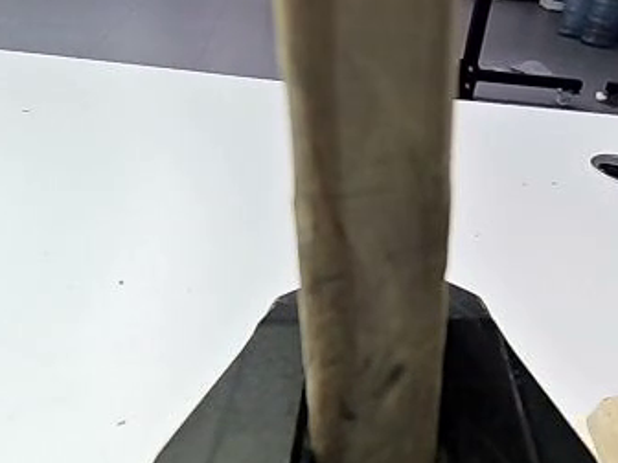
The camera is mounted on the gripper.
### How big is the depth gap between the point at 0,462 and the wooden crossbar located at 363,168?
5.4in

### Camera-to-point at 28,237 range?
11.3in

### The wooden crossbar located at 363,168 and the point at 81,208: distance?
11.4in

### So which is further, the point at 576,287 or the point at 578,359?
the point at 576,287

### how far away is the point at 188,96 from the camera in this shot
17.8in

